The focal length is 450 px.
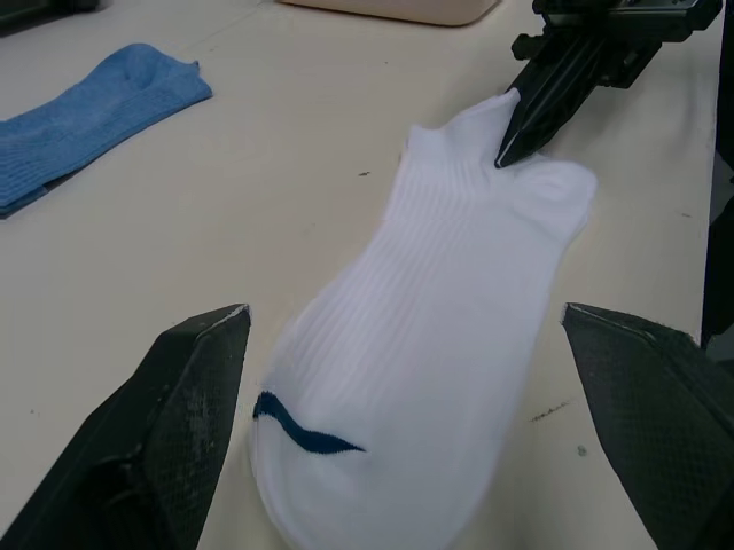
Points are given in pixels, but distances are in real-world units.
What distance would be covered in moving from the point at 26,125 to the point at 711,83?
1.500ft

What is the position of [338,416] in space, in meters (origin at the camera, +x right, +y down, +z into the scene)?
(-0.011, 0.050, 0.154)

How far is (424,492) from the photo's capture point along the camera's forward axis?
0.443 ft

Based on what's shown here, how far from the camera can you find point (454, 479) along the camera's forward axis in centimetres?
13.7

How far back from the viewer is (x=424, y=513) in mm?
131

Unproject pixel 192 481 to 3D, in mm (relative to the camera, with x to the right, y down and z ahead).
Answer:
(-27, 32, 67)

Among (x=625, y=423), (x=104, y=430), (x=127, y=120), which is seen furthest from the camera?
(x=127, y=120)

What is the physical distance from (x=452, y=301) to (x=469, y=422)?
5.3 cm

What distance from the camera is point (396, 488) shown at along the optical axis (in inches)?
5.37

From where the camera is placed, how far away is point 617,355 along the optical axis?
8.1cm

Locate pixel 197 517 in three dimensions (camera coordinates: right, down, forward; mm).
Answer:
(-27, 39, 70)

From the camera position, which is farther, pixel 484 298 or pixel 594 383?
pixel 484 298

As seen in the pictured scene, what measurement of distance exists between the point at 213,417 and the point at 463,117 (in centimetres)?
22.0

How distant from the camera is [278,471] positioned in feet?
0.462

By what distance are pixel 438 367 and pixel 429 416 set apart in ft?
0.066

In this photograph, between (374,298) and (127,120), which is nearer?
(374,298)

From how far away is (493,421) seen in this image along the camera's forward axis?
150mm

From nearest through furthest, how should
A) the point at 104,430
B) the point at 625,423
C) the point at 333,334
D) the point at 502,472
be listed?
the point at 104,430
the point at 625,423
the point at 502,472
the point at 333,334

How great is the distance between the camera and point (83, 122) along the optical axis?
30.7cm

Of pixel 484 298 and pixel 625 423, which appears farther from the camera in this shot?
pixel 484 298

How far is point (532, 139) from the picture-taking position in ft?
0.749

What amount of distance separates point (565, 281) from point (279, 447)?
13.4cm

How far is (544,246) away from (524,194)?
37 mm
